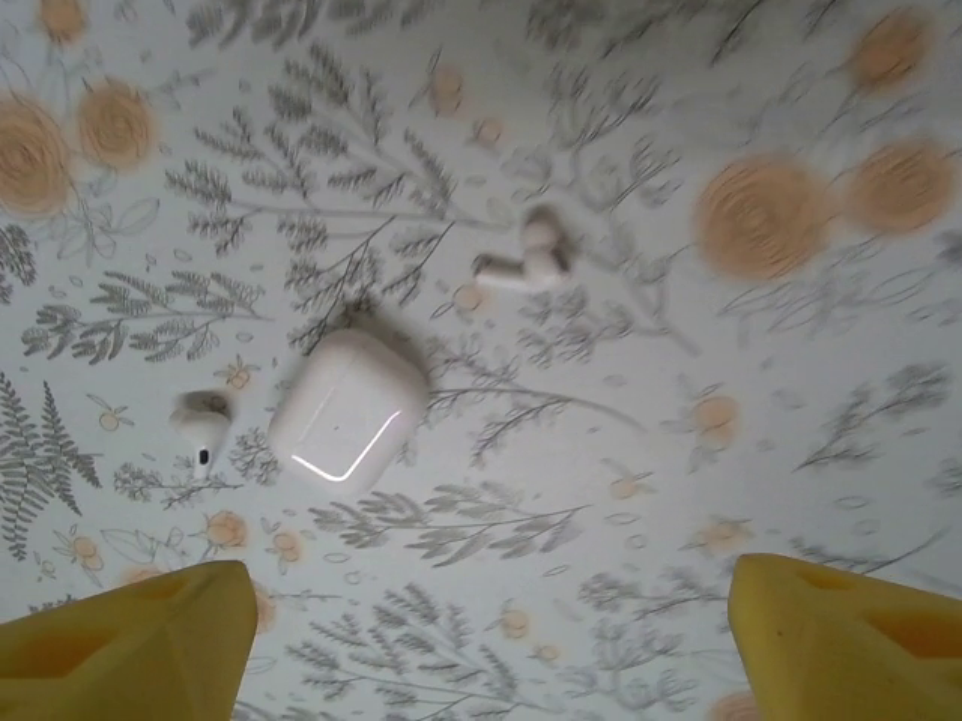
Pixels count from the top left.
(1) Does the white case located at (346, 406) surpass 3.3 inches in width? Reply YES or NO.
Solution: NO
